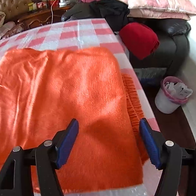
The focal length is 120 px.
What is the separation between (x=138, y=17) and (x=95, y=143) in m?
0.787

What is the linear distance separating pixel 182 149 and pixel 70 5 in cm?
122.7

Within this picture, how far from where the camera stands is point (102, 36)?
311mm

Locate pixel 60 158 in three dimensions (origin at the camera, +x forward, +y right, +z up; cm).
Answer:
(6.7, -2.6, -4.1)

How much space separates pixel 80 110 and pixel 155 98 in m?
0.866

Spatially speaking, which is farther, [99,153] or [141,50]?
[141,50]

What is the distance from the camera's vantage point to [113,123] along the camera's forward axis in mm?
120

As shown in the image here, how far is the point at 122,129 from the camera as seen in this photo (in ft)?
0.375

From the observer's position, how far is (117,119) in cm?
12.1

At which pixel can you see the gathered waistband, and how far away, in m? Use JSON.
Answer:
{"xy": [133, 103], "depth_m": 0.145}

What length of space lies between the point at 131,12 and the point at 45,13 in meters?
0.781

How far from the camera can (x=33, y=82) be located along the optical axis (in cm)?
16.5

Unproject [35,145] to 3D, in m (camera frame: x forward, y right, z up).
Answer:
(0.116, -0.077, -0.058)

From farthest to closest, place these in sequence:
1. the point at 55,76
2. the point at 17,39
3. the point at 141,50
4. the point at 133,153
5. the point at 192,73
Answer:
the point at 192,73 → the point at 141,50 → the point at 17,39 → the point at 55,76 → the point at 133,153

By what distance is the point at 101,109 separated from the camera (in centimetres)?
13.3

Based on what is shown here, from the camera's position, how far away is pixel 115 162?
102mm

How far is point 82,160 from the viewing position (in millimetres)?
107

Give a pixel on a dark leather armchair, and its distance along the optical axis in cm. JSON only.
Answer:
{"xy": [170, 43], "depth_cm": 57.6}

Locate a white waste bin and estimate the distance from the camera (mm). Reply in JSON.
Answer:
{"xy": [170, 96], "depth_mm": 645}

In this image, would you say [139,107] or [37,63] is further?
[37,63]
